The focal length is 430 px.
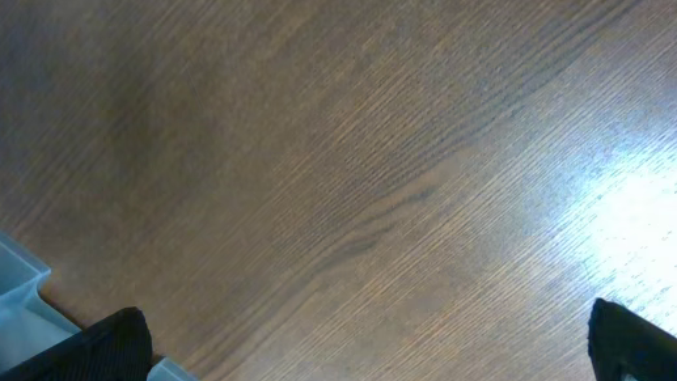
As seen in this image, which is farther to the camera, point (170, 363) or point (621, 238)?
point (170, 363)

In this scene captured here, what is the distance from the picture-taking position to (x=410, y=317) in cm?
29.2

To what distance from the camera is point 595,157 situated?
0.261 meters

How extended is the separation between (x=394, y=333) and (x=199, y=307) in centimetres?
13.8

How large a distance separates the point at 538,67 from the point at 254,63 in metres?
0.178

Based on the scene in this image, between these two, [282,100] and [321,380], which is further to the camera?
[321,380]

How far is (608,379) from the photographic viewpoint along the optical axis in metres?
0.087

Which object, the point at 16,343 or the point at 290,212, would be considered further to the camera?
the point at 16,343

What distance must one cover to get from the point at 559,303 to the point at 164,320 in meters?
0.275

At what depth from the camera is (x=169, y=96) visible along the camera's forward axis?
0.923 ft

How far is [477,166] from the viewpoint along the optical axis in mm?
269

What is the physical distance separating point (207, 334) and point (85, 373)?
0.248 m

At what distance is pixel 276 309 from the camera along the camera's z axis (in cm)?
30.0

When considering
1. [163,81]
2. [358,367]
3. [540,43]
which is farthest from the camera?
[358,367]

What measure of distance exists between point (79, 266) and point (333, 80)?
22.5 centimetres

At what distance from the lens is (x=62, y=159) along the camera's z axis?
0.297 meters

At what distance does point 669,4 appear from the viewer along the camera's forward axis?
0.241m

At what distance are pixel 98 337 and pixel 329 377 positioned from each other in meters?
0.252

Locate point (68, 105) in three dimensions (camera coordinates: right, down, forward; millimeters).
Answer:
(-183, -58, 289)

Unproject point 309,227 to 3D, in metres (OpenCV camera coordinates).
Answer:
(-0.019, 0.024, 0.288)

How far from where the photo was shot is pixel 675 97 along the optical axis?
0.250 meters

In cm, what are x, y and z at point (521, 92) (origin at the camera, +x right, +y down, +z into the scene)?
(11.4, -6.1, 25.8)

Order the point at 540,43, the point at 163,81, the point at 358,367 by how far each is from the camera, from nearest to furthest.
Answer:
the point at 540,43, the point at 163,81, the point at 358,367
